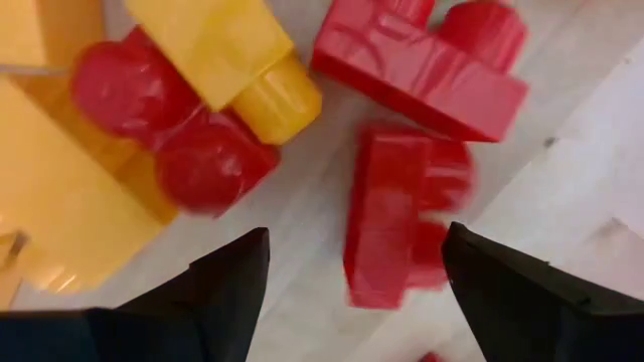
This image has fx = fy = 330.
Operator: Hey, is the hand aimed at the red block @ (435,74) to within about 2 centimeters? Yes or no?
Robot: No.
